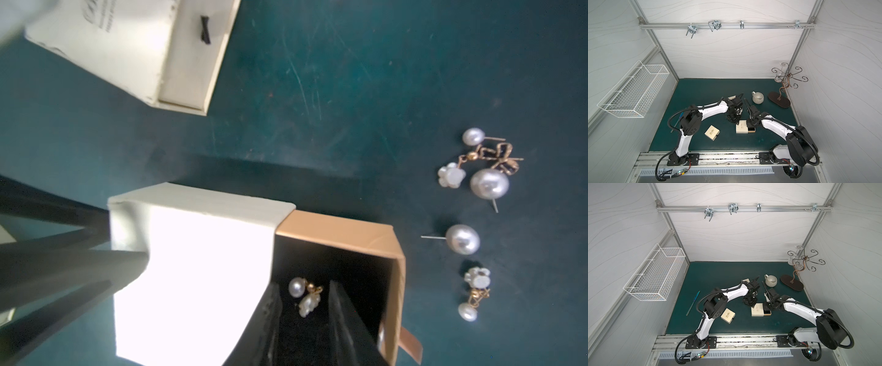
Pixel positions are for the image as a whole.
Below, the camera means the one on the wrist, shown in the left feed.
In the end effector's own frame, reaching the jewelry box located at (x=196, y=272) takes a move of 5.0 cm to the left, 0.3 cm up and 1.0 cm forward.
